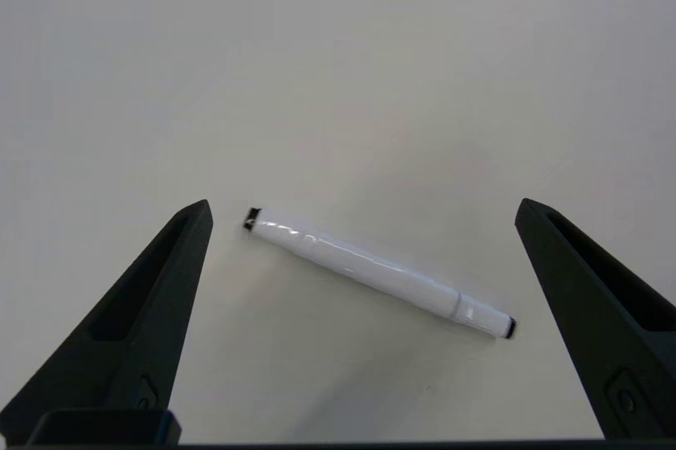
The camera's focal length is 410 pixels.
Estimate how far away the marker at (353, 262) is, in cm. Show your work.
True size: about 15.4 cm
Endpoints: (247, 216), (513, 331)
Size in the image = sqrt((513 - 247)^2 + (331 - 216)^2) = 290 px
Depth = focal length * true size / size in the image = 410 * 15.4 / 290 = 21.8 cm
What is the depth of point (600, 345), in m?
0.083
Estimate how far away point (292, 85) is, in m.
0.216
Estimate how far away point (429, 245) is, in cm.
21.9
